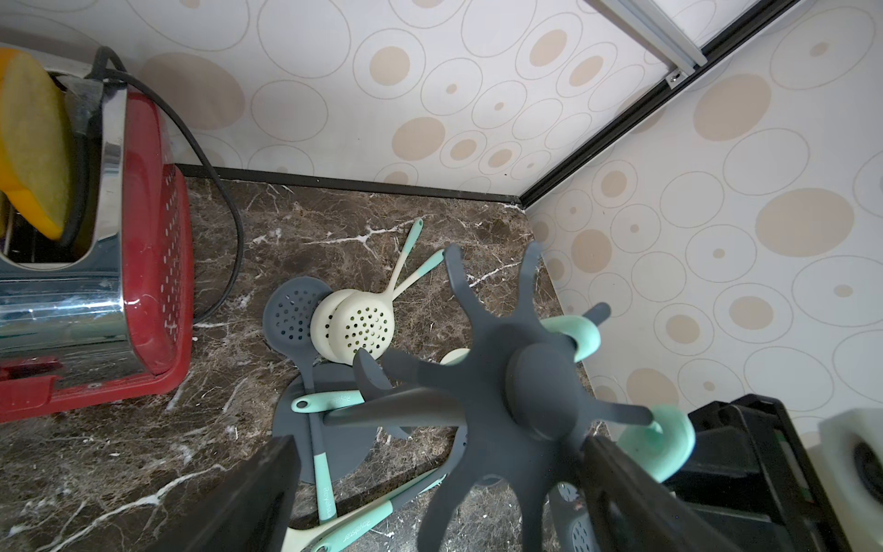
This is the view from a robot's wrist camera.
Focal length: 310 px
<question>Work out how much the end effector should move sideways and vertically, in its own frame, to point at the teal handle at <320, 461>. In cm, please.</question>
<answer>15 centimetres to the left, 28 centimetres down</answer>
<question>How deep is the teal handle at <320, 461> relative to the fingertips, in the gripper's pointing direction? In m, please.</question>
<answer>0.19 metres</answer>
